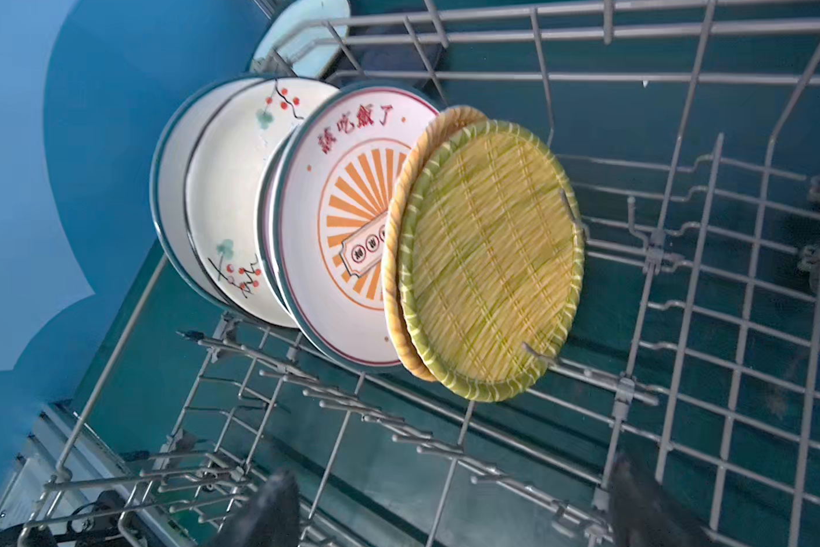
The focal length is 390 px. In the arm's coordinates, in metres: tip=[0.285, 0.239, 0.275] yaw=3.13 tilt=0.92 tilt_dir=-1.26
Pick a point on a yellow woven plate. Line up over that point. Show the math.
Yellow woven plate: pixel (485, 255)
Where the gripper would land: (558, 446)
Gap right in the picture ≈ -0.025 m
Gap up in the picture ≈ 0.118 m
Picture right, in the arm's axes = (cos(yaw), sin(yaw)) = (cos(3.13), sin(3.13)) = (-1.000, 0.012)
Picture up, in the arm's axes = (-sin(yaw), cos(yaw)) = (-0.012, -1.000)
Move = gap right × picture right + gap up × picture up = -0.025 × (-1.000, 0.012) + 0.118 × (-0.012, -1.000) = (0.024, -0.118) m
New position = tip + move = (0.285, 0.239) + (0.024, -0.118) = (0.309, 0.121) m
Distance to move = √(0.024² + (-0.118)²) = 0.120 m
Lined up before the move (within 0.02 m)? 0.120 ≥ 0.02, so no
